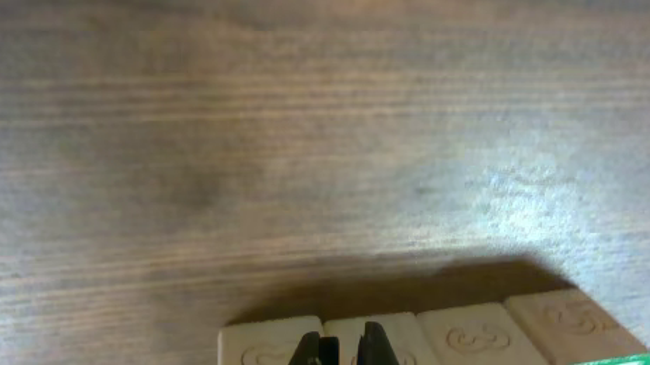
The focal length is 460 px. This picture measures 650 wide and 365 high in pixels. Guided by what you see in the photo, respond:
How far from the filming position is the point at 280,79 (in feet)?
0.351

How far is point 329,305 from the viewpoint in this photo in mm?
136

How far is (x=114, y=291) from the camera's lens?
0.397 ft

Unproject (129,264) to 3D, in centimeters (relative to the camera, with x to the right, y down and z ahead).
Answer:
(-5.1, 2.1, 11.9)

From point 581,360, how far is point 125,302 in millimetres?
126

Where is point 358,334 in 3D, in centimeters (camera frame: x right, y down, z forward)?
(1.0, 4.5, 13.2)

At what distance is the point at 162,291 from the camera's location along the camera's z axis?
12.4cm

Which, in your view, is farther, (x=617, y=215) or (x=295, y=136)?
(x=617, y=215)

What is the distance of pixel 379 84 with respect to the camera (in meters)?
0.112

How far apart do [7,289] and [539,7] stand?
0.151 meters

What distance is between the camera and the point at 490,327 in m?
0.137

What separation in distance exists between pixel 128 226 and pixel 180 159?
0.023 metres

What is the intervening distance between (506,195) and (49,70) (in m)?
0.119

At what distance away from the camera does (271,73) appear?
0.349ft

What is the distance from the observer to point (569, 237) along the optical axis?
14.3 centimetres

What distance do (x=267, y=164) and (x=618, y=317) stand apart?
142 mm

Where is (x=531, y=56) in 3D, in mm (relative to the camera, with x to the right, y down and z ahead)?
(53, -32, 116)

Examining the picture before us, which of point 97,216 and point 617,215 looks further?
point 617,215

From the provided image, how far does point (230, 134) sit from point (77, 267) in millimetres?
53

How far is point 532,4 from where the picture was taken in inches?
4.37
